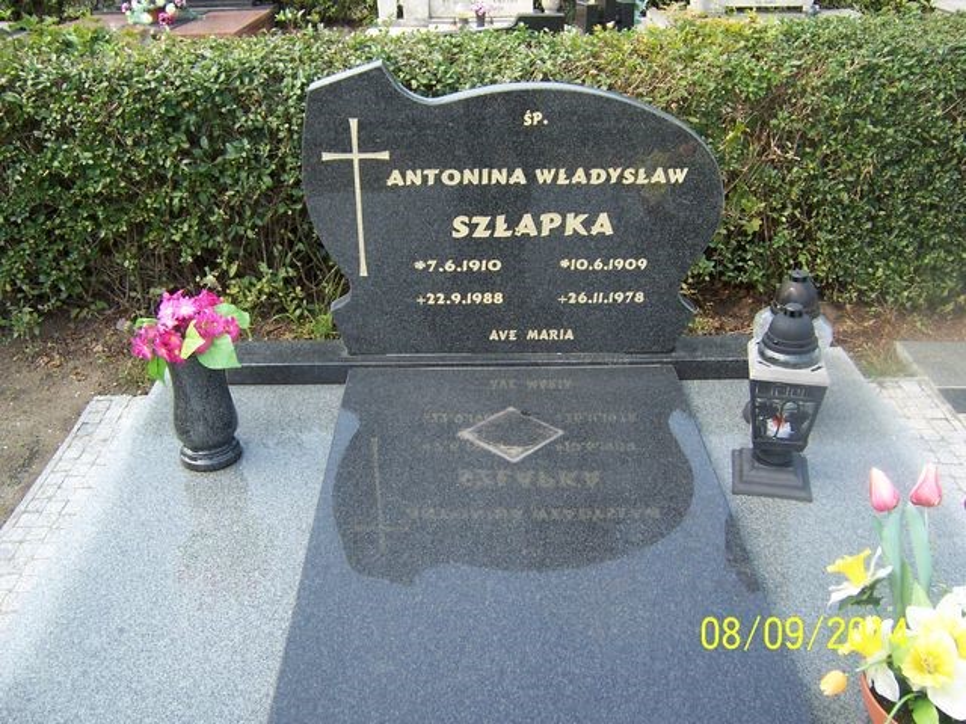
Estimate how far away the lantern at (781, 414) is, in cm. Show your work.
Edges: (797, 302), (768, 497)
Physical span ≈ 38.3 cm
Span in pixels = √((797 - 768)² + (497 - 302)²) = 197 px
Focal length ≈ 920 px
Distance from the camera = focal length × physical span / span in pixels = 920 × 38.3 / 197 = 178.9 cm
